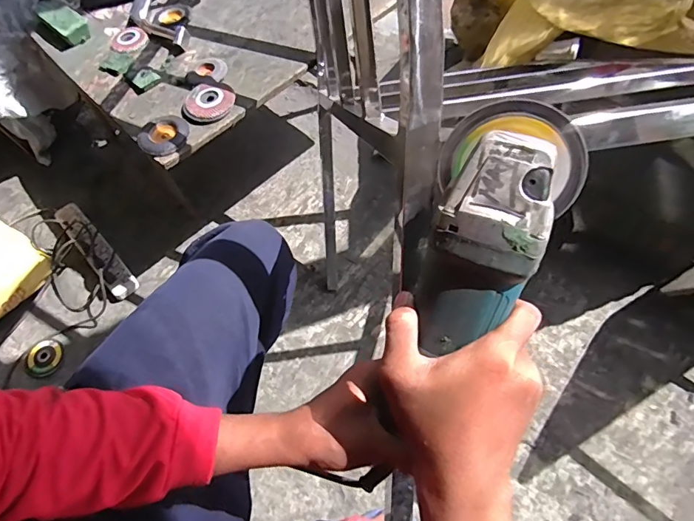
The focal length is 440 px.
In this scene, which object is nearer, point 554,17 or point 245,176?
point 554,17

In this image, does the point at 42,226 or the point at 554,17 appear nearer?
the point at 554,17

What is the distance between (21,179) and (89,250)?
0.457 meters

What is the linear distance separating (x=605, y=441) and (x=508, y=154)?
0.895m

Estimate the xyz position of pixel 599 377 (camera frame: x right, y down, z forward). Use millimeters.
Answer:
(517, 240, 1024)

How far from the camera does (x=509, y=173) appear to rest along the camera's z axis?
0.906 ft

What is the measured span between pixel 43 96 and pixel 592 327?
1.505 meters

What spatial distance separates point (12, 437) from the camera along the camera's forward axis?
28.1cm

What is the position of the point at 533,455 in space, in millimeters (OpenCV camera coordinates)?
(354, 378, 946)

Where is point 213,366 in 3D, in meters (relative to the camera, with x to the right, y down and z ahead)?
(-0.139, 0.108, 0.445)

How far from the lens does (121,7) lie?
3.236ft

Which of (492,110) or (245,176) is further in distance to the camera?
(245,176)

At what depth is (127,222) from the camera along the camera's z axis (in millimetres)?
1134

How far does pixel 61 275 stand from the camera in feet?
3.415

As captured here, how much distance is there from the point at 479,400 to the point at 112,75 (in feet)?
3.066

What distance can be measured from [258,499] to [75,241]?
28.97 inches

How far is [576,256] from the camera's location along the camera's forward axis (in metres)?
1.183

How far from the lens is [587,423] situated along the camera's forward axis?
0.977 metres

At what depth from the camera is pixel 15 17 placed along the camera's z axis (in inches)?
36.66

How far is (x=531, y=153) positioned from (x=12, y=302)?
111.4 cm

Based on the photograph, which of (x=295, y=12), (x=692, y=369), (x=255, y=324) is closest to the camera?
(x=255, y=324)

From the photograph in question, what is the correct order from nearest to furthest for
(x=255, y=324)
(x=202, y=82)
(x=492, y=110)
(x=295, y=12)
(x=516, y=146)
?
(x=516, y=146) < (x=492, y=110) < (x=255, y=324) < (x=202, y=82) < (x=295, y=12)

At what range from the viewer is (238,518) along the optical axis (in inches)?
17.36
